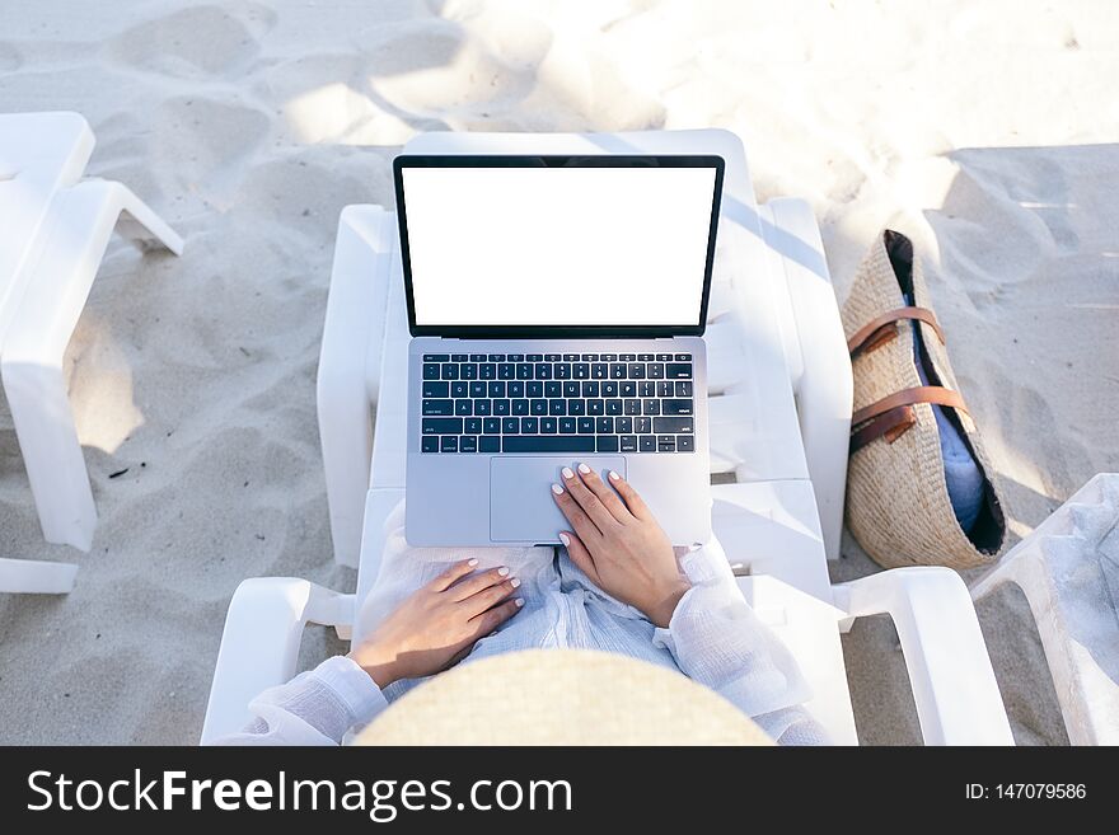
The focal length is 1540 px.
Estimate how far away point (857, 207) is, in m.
2.181
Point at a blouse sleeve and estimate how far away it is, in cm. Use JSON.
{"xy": [740, 661], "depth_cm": 137.4}
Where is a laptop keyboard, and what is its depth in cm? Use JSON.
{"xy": [557, 402], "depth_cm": 153.2}
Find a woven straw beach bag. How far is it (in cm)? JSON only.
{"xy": [908, 423], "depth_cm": 170.2}
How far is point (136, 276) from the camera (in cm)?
209.9
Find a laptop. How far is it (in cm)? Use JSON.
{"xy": [553, 338], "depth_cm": 154.5}
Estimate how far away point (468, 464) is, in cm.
152.2
